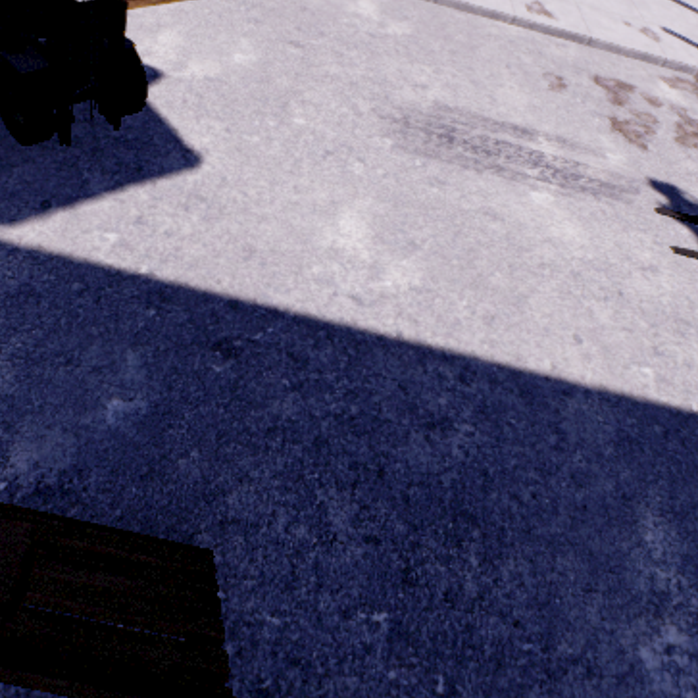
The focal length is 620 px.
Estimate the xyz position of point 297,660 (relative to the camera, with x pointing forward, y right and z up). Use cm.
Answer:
(363, -31, -165)

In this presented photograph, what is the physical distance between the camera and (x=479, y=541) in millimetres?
4383

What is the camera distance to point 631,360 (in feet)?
19.0

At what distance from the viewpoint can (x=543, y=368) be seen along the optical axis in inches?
213

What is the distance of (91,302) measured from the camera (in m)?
4.35

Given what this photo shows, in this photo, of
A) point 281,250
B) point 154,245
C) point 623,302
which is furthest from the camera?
point 623,302

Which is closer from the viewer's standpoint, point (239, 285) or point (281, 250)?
point (239, 285)

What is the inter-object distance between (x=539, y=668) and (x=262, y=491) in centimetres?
186

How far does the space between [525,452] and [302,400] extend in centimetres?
168

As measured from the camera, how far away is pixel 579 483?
4897 mm

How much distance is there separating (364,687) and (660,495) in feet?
8.82

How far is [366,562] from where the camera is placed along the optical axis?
4050mm

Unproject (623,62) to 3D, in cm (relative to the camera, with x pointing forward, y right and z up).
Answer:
(958, 421, 447)

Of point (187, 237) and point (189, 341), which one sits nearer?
point (189, 341)

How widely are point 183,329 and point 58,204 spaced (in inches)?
62.5

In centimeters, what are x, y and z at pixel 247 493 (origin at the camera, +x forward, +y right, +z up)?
(402, -67, -88)

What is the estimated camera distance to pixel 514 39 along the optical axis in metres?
9.02

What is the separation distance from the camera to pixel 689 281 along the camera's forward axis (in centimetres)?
672

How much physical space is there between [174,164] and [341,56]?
3.18 metres

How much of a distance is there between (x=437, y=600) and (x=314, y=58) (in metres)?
5.98

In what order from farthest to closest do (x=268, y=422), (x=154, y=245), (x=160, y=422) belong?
(x=154, y=245) > (x=268, y=422) > (x=160, y=422)

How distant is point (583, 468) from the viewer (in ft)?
16.3

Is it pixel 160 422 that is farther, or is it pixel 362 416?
pixel 362 416
